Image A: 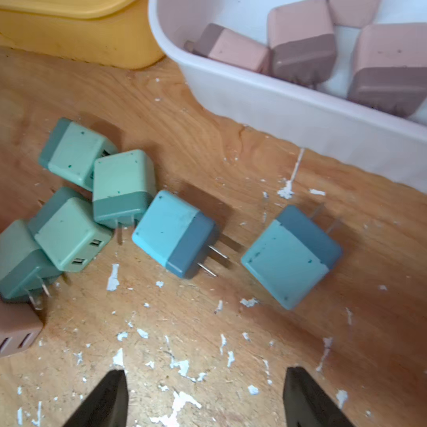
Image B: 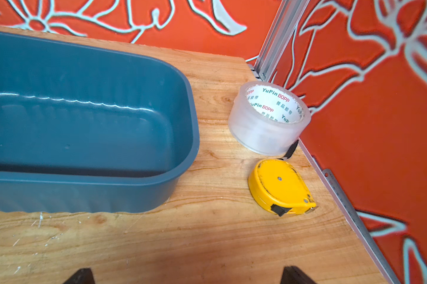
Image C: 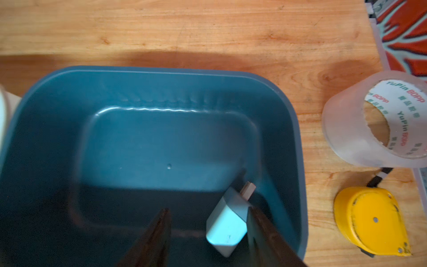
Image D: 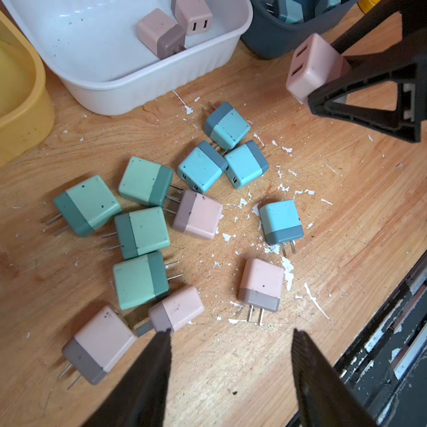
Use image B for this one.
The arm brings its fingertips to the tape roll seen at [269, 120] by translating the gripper 95 mm to the right, 26 mm up and 171 mm forward.
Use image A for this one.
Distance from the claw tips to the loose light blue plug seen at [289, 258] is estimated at 83 mm.
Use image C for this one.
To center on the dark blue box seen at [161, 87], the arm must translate left.
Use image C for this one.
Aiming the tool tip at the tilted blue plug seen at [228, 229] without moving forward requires 16 mm to the right and 41 mm down.
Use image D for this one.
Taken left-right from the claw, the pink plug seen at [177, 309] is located 45 mm to the left.
